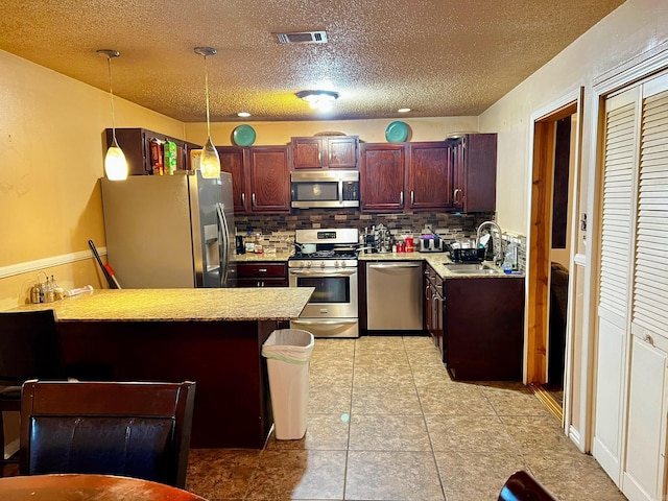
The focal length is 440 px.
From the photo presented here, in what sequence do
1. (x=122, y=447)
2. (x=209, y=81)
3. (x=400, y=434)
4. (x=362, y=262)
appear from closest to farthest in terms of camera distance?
1. (x=122, y=447)
2. (x=400, y=434)
3. (x=209, y=81)
4. (x=362, y=262)

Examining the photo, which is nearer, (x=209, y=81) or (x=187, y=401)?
(x=187, y=401)

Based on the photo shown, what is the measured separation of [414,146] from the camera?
4.81 m

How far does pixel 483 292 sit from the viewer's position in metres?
3.49

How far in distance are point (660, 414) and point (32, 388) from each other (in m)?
2.35

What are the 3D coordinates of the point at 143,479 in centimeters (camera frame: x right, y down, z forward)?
(-52, 62, 121)

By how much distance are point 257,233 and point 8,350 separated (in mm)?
3386

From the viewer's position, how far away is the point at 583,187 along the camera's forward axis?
248cm

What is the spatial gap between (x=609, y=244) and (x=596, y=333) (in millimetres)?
499

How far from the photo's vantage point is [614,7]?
212 cm

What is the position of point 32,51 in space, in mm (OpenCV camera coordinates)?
(-1752, -1157, 2582)

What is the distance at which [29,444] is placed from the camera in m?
1.29

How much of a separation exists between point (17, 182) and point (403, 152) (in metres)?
3.48

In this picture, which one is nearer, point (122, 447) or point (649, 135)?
point (122, 447)

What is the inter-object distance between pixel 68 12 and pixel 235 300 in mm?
1706

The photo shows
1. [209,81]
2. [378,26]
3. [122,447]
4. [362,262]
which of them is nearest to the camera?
[122,447]

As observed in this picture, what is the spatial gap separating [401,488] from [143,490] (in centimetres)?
155

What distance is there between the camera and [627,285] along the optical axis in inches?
82.4

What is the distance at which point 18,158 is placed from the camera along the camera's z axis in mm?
2666

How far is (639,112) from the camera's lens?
2.00m

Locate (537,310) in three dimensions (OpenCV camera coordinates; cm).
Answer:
(156, 46, 342)

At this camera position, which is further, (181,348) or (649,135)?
(181,348)

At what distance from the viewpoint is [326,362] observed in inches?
160
